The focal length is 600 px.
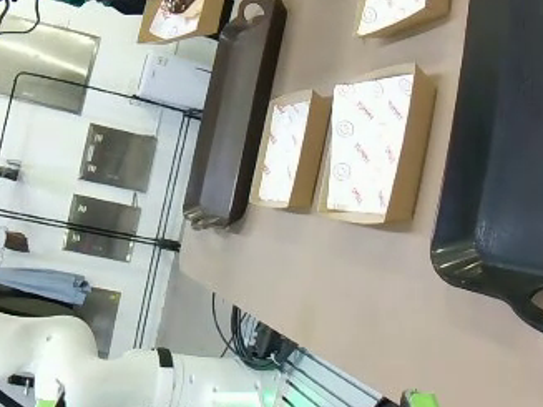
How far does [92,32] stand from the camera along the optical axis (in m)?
3.884

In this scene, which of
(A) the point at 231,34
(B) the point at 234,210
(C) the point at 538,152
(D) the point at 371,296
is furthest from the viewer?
(A) the point at 231,34

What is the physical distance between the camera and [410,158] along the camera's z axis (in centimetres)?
51.2

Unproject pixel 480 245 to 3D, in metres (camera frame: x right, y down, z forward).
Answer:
(0.151, 0.028, 0.416)

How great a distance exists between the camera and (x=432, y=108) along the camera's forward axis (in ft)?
1.689

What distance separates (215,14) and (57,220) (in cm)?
350.5

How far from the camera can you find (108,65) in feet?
12.928

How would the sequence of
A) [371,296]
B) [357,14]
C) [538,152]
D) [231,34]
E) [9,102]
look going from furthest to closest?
[9,102]
[231,34]
[357,14]
[371,296]
[538,152]

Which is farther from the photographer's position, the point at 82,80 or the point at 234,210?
the point at 82,80

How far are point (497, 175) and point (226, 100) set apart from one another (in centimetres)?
72.1

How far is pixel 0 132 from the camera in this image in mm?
3659

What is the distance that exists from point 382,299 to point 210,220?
0.516 metres

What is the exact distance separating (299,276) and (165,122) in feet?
11.758

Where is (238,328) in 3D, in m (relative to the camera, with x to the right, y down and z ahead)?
(-0.060, 0.228, 1.089)

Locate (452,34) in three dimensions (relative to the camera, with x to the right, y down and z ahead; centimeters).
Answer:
(16.1, -15.1, 50.6)

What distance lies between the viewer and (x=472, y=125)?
435 mm

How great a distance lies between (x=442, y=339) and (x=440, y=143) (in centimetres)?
16.4

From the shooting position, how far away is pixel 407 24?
556mm

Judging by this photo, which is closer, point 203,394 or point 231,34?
point 203,394

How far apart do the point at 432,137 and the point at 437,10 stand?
119 millimetres

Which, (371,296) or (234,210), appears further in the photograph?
(234,210)

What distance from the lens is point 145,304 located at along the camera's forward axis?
411.4cm

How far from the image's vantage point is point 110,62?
394.6 cm
